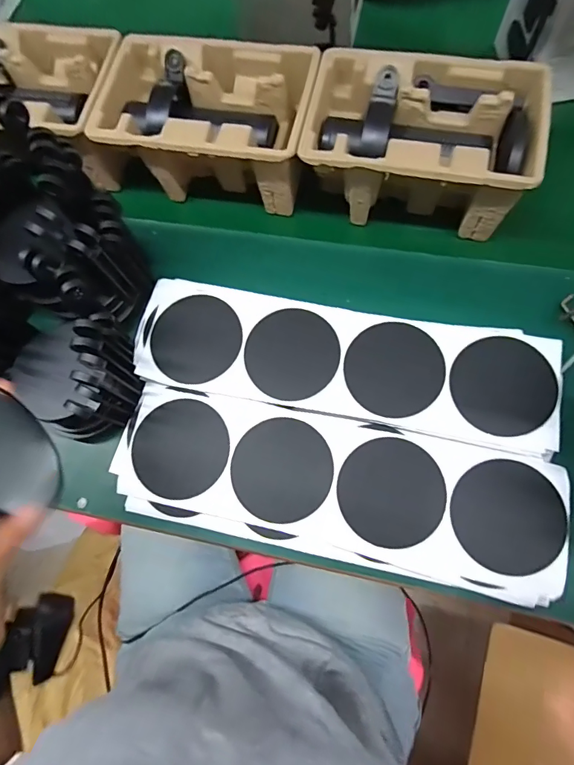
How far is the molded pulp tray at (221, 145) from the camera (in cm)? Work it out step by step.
Edge pixels: (94, 104), (301, 133)
Real size ≈ 24.4 cm
Size in the image = √((301 − 94)² + (133 − 104)²) = 209 px
Focal length ≈ 430 px
Depth = focal length × real size ÷ size in the image = 430 × 24.4 ÷ 209 = 50.2 cm
